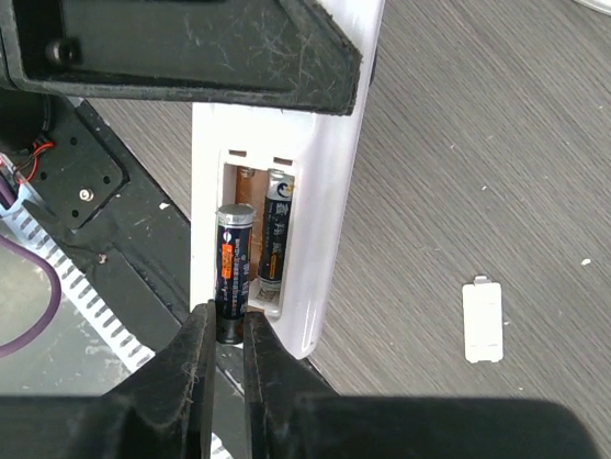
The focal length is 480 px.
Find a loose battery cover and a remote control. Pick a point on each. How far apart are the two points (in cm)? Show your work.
Loose battery cover: pixel (483, 321), depth ≈ 32.8 cm
Remote control: pixel (337, 165), depth ≈ 13.0 cm
Offset in the image plane ≈ 15.7 cm
Depth offset = 32.8 - 13.0 = 19.8 cm
Straight-line distance = √(offset in the image plane² + depth offset²) = √(15.7² + 19.8²) = 25.3 cm
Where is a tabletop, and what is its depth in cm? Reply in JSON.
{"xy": [540, 154], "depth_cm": 29.9}
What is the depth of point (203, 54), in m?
0.11
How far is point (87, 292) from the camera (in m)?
0.40
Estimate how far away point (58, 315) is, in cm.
41.1
